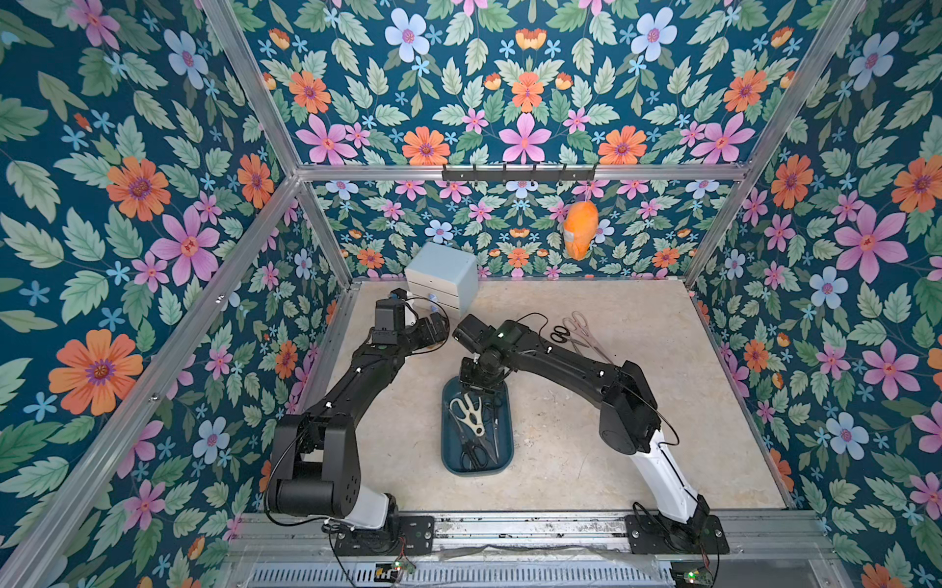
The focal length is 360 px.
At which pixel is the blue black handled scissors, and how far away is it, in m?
(469, 457), 0.846 m
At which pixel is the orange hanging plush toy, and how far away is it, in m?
(581, 230), 0.988 m
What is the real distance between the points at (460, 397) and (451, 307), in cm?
27.8
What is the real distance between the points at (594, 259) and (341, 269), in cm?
85.0
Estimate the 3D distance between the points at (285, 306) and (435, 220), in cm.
47.8
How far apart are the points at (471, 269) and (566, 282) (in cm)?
36.3
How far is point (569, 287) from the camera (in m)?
1.218
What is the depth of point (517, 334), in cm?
66.4
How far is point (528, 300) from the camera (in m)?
1.174
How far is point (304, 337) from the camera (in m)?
1.041
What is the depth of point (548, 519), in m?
0.782
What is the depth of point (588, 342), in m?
1.066
